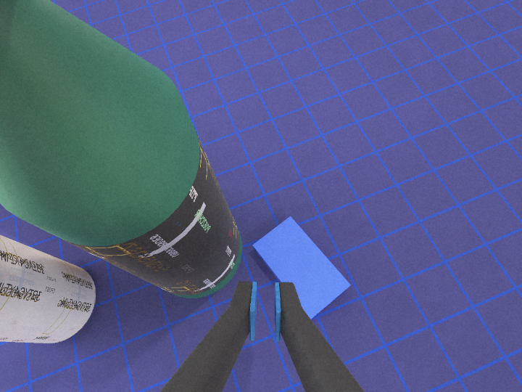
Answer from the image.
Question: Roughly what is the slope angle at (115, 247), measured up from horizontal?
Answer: 89 deg

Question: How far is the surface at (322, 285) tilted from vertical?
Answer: 90 deg

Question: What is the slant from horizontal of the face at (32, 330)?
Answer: 90 deg

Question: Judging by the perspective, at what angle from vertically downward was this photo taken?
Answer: 25 deg

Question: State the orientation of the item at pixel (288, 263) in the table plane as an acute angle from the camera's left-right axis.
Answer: 53 deg

